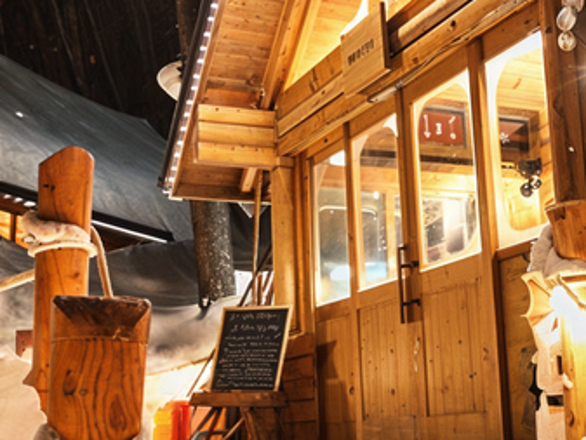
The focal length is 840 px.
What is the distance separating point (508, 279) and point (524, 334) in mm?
426

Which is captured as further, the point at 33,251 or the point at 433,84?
the point at 433,84

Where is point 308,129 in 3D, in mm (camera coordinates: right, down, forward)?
(161, -931, 8718)

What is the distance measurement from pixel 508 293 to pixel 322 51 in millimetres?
3796

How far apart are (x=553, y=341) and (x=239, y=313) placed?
4489 millimetres

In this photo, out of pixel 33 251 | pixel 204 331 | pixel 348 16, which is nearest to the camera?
pixel 33 251

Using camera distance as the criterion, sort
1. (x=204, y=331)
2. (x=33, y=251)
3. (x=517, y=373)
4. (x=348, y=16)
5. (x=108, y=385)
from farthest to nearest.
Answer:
(x=204, y=331), (x=348, y=16), (x=517, y=373), (x=33, y=251), (x=108, y=385)

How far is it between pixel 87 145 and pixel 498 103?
11.5 meters

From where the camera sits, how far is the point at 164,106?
23949 millimetres

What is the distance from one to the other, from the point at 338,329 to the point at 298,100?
2461 millimetres

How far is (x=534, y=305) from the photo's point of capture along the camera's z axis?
4.84 metres

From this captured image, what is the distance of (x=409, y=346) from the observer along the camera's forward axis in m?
6.99

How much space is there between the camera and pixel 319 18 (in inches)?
339

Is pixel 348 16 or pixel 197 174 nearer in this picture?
pixel 348 16

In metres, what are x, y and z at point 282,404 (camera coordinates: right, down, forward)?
(-0.10, 1.81, 8.23)

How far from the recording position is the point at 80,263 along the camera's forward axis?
3.58 m

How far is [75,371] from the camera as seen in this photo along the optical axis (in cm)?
200

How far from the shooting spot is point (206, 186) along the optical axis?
1042cm

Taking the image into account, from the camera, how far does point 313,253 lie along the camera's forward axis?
8779 millimetres

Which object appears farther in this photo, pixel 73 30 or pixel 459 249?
pixel 73 30

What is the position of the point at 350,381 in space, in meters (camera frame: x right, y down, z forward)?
(0.54, 1.52, 7.89)

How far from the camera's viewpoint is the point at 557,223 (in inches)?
175

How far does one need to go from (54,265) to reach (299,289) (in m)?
5.46
